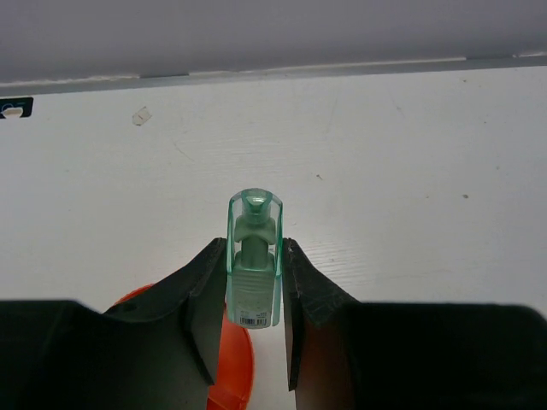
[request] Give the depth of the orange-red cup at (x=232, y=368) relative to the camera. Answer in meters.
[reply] approx. 0.295 meters
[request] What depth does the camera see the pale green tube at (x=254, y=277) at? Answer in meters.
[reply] approx. 0.146 meters
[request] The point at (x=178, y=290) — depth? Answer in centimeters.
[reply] approx. 8.7 centimeters
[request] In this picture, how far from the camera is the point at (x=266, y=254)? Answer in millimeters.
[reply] approx. 142 millimeters
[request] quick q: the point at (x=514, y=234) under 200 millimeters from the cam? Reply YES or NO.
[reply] NO
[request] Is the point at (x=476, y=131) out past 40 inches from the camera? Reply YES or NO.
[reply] NO
